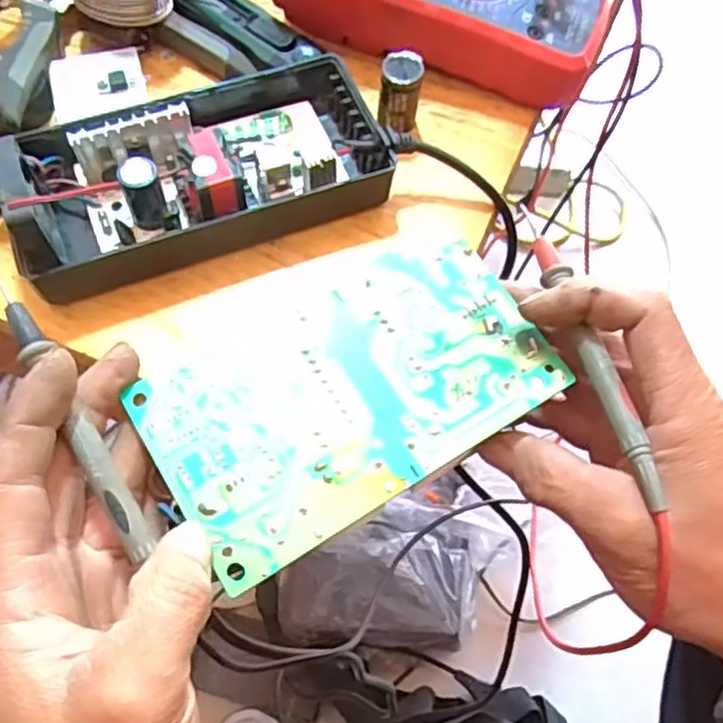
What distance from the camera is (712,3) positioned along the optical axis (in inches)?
52.71

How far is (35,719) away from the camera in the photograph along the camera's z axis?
0.205m

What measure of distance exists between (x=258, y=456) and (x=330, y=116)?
0.692 feet

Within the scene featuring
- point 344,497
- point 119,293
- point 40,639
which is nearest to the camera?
point 40,639

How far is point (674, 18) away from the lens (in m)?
1.372

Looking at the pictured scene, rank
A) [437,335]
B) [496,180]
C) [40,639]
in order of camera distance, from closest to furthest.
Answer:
[40,639]
[437,335]
[496,180]

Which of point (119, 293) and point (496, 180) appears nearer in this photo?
point (119, 293)

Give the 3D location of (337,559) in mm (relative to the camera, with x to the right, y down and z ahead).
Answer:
(-25, 202, 731)

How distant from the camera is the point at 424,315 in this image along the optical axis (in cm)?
29.9

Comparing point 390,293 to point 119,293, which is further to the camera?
point 119,293

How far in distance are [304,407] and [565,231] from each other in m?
0.825

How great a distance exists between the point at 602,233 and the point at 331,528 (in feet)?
3.005

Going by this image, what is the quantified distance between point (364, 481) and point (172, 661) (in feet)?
0.305

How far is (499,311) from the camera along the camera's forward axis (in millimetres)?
300

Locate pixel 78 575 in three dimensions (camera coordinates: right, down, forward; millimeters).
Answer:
(-101, 76, 255)

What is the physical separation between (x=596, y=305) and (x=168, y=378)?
16.7 cm

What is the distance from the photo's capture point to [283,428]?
0.905 ft

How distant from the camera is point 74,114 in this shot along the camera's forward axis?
37.1 centimetres

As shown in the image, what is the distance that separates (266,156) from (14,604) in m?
0.242

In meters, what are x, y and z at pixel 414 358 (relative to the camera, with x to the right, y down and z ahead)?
(0.022, -0.001, 0.291)

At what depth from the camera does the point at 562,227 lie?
3.339 feet

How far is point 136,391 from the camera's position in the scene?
277mm

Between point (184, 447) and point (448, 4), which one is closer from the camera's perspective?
point (184, 447)
